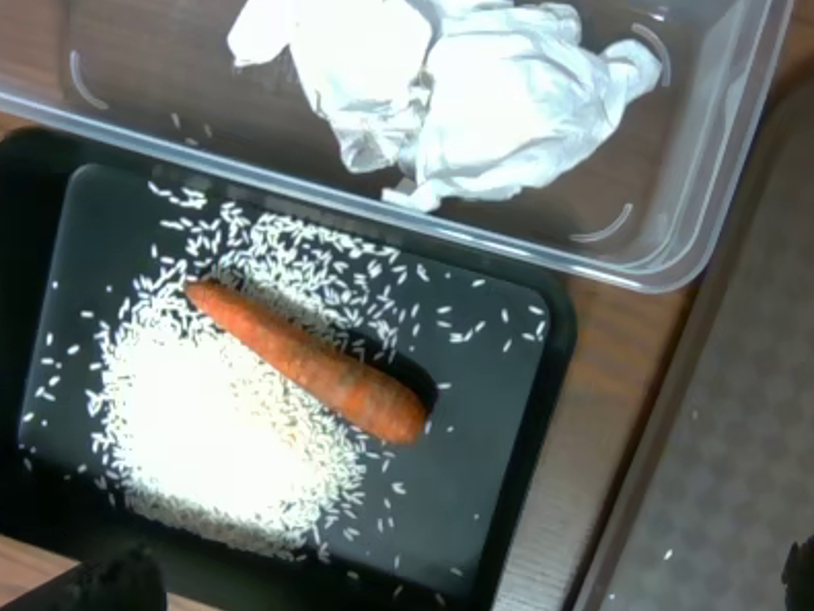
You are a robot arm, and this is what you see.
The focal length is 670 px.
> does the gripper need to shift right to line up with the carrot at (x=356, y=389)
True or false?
false
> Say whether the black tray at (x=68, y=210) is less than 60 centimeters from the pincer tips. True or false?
true
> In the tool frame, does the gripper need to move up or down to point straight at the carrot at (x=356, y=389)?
down
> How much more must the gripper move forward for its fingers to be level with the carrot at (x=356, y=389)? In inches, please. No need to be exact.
7 inches
